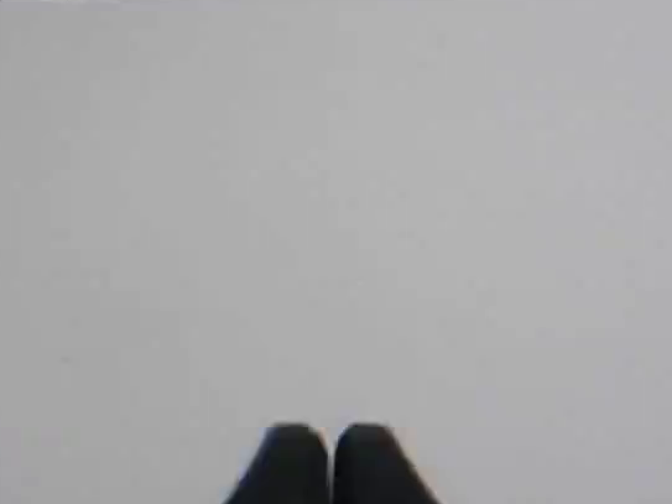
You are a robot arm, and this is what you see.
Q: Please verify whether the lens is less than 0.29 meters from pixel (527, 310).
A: Nope
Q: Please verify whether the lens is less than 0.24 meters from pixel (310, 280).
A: Nope
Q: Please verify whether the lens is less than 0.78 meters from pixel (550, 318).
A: Yep
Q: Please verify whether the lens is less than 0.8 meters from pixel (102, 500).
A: Yep
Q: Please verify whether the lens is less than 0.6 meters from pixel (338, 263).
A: Yep
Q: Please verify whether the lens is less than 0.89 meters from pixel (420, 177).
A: Yep
